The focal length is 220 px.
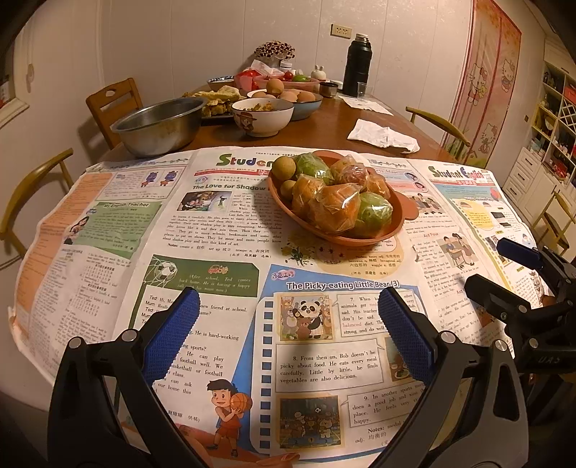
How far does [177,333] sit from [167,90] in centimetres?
132.1

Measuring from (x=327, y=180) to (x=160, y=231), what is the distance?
18.5cm

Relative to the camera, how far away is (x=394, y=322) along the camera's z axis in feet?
0.296

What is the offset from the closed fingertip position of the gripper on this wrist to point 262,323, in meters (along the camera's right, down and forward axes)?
(-0.017, 0.032, 0.018)

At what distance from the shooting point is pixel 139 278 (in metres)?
0.162

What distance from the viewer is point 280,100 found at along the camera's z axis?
38.9 cm

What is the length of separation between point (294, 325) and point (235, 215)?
0.411ft

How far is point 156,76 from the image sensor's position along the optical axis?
83.2 centimetres

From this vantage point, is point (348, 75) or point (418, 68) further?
point (418, 68)

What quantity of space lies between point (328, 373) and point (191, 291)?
4.00 inches

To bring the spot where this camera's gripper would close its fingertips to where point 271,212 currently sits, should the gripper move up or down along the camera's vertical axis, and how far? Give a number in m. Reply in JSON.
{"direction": "up", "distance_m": 0.053}

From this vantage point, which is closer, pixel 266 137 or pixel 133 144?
pixel 133 144

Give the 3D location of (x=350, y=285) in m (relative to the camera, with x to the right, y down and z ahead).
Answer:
(0.051, 0.045, 0.173)

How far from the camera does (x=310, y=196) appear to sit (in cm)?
19.5

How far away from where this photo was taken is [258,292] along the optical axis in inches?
6.54

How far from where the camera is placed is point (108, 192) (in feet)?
0.815

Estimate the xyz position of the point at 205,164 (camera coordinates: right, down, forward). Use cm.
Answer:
(-11.6, -9.2, 28.9)

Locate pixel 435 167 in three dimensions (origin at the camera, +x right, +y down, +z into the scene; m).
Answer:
(0.287, -0.121, 0.349)

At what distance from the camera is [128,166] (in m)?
0.296

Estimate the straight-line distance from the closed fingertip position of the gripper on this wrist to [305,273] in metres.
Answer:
0.052

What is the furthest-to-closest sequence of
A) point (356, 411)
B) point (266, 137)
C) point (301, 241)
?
point (266, 137) → point (301, 241) → point (356, 411)

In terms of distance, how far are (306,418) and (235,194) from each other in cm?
22.6

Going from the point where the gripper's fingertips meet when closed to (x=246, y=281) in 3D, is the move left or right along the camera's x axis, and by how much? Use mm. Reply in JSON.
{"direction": "left", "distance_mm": 32}

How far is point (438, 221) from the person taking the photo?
0.243 metres

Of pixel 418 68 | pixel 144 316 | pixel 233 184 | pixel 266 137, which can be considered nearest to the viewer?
pixel 144 316

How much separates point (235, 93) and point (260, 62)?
24.5 cm

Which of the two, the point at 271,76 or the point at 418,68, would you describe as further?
the point at 418,68
